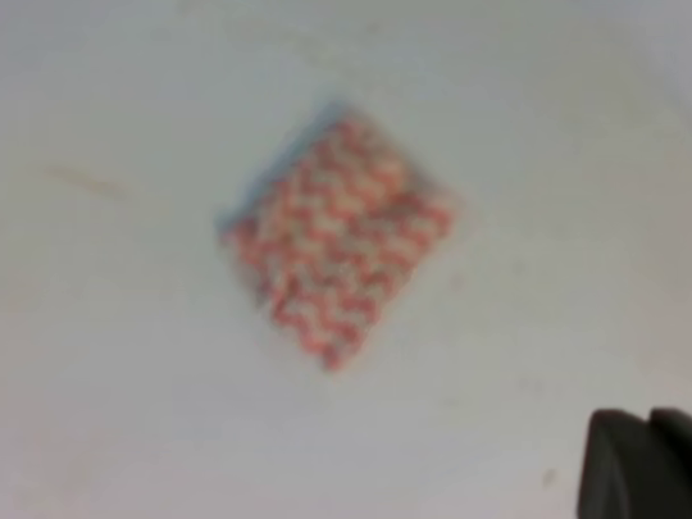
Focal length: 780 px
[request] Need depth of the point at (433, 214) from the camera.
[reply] 44.4 centimetres
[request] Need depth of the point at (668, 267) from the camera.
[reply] 48.7 centimetres
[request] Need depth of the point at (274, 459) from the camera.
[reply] 38.2 centimetres
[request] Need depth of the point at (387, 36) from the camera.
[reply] 47.0 centimetres
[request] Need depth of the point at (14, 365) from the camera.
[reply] 35.8 centimetres
